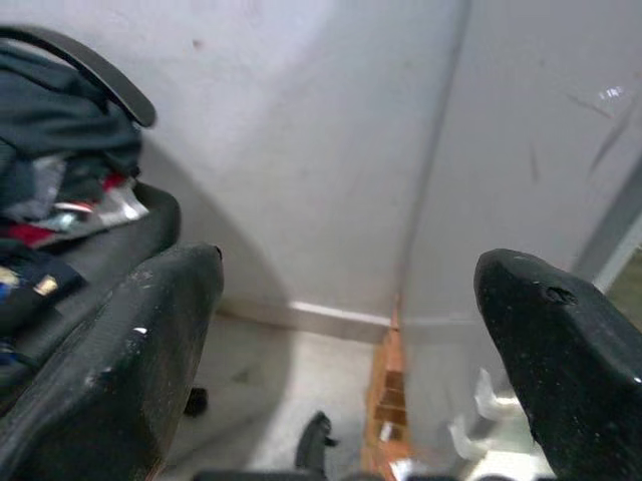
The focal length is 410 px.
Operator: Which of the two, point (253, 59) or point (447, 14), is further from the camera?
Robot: Point (253, 59).
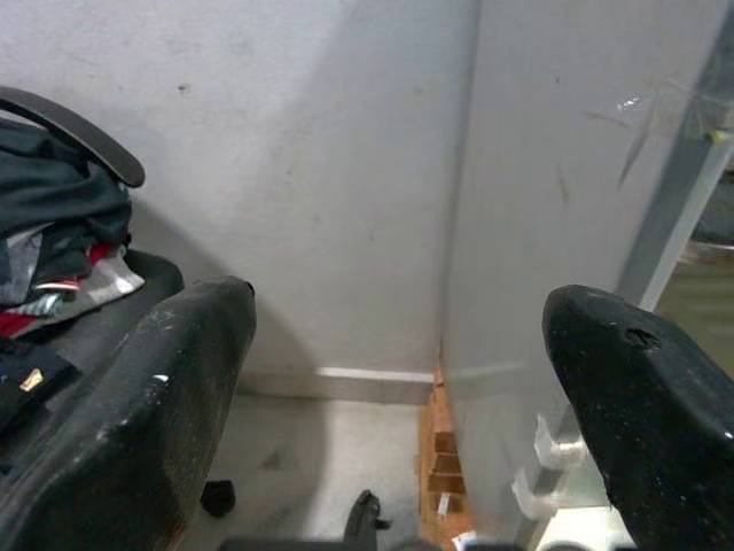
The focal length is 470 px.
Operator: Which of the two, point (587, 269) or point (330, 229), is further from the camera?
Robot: Point (330, 229).
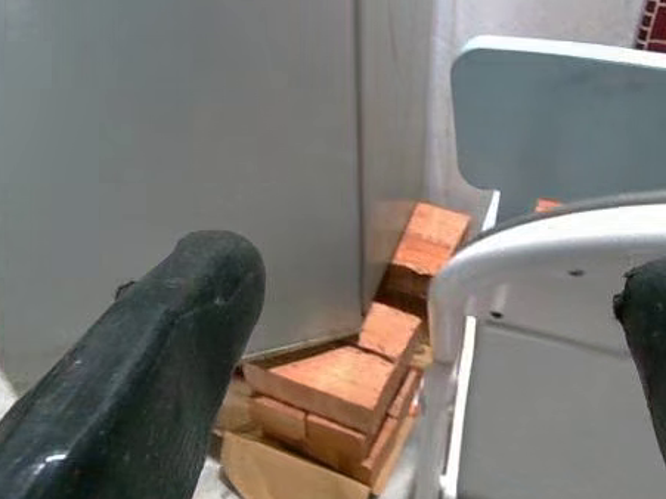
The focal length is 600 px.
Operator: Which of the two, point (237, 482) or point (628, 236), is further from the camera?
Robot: Point (237, 482).
